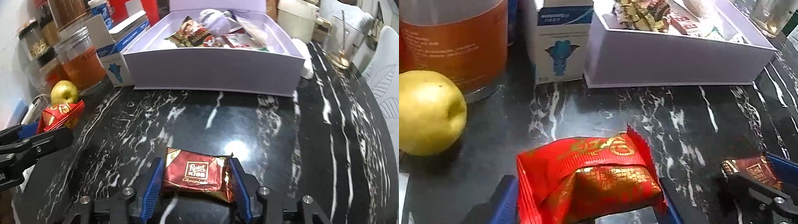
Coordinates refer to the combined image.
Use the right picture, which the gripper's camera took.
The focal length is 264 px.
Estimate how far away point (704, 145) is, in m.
0.206
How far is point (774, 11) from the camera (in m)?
0.372
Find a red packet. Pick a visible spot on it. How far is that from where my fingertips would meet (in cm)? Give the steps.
Where the fingertips would meet: pixel (582, 180), depth ≈ 13.1 cm
Red packet: pixel (589, 186), depth ≈ 9.7 cm
Forward = object depth - fingertip depth = 9.7 - 13.1 = -3.4 cm
Right of the fingertips ≈ 0.3 cm
Down from the fingertips ≈ -0.6 cm
Total distance = sqrt(forward^2 + right^2 + down^2) = sqrt((-3.4)^2 + 0.3^2 + (-0.6)^2) = 3.5 cm
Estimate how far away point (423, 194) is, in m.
0.138
